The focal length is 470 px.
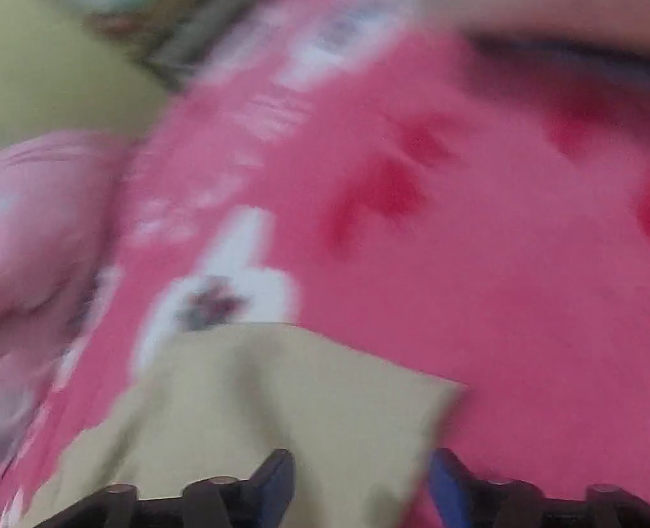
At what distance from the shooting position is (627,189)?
18.4 cm

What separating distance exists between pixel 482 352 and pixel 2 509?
0.881 meters

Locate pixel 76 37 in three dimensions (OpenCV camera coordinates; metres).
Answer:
(-1.031, -0.982, 1.634)

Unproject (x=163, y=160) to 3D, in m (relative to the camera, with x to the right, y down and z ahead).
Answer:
(-0.277, -0.185, 0.780)

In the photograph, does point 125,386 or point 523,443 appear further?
point 125,386

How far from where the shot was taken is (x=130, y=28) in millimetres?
1732

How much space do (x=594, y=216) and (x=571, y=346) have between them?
0.065 metres

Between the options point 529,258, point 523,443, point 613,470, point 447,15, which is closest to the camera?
point 613,470

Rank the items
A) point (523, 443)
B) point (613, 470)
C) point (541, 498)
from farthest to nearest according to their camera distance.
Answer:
point (523, 443) > point (613, 470) > point (541, 498)

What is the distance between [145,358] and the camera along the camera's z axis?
1.415 feet

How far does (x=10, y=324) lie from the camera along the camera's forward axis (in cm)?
65.2

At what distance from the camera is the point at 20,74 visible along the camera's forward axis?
1.611 meters

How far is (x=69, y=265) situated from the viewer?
2.181 ft

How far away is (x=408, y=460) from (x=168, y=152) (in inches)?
28.67

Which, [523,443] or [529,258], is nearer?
[523,443]

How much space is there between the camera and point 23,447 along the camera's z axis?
665 mm

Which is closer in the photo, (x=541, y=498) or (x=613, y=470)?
(x=541, y=498)

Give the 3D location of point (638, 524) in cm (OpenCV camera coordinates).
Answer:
(6.0, 4.7, 6.6)

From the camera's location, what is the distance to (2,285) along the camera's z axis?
1.916 ft

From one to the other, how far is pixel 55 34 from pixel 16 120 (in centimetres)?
39.9

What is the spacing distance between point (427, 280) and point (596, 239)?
8.8cm

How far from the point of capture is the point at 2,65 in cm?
155.7

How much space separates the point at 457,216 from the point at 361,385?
104mm
